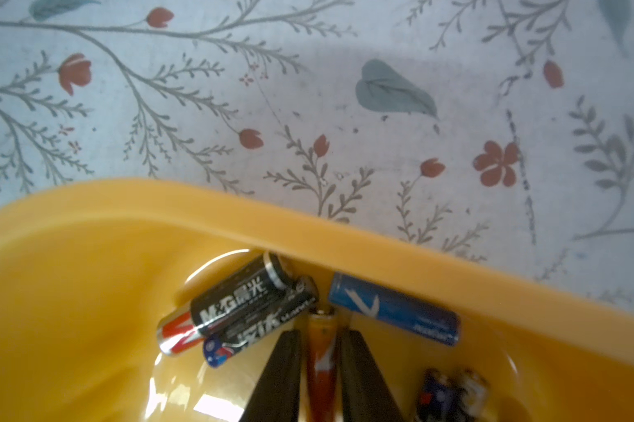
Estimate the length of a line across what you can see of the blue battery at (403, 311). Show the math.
True size ≈ 4.4 cm
Opposite edges: (331, 285), (459, 332)
Apparent size = √((459 - 331)² + (332 - 285)²) = 136 px
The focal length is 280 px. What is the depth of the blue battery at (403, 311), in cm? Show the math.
Depth = focal length × true size / apparent size = 280 × 4.4 / 136 = 9.1 cm
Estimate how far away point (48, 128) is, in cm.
11.7
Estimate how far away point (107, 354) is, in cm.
8.9
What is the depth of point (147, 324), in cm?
10.0
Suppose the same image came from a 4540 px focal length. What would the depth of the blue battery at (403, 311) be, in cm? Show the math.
Depth = focal length × true size / apparent size = 4540 × 4.4 / 136 = 146.9 cm
